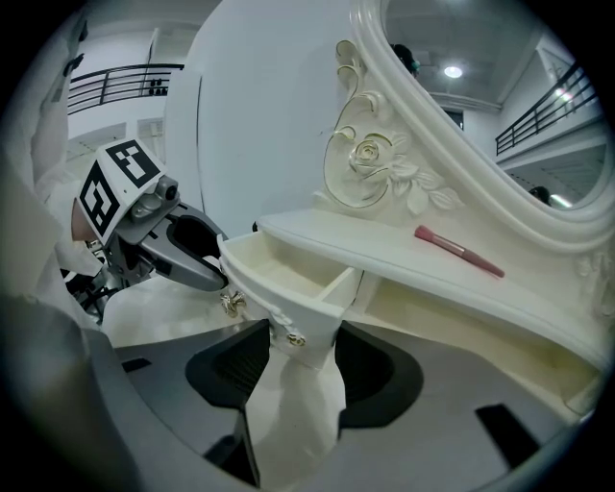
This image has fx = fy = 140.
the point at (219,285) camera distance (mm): 143
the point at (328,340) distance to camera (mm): 89
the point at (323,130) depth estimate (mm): 247
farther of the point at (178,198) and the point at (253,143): point at (253,143)
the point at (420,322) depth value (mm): 143
